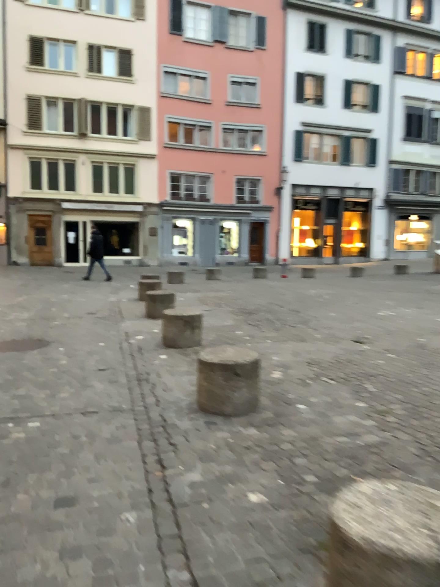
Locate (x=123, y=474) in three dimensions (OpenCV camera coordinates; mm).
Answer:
(-531, 1044, 2738)

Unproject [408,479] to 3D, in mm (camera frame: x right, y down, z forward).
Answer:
(1027, 1044, 2672)

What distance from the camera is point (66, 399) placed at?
13.0ft

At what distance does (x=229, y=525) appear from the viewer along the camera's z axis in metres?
2.27

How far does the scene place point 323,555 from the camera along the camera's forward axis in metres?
2.05

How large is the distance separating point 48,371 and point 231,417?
2053 mm

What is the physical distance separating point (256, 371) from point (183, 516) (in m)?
1.49

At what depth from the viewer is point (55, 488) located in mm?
2566

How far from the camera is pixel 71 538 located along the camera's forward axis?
2.14 metres

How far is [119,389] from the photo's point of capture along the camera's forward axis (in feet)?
14.0

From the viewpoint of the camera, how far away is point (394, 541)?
57.1 inches

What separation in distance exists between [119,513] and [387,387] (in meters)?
2.73

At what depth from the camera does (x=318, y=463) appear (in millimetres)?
2883

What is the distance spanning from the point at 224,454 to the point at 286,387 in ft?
4.71

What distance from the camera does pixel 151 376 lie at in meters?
4.70

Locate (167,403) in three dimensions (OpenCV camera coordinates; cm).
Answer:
(-42, 93, 394)
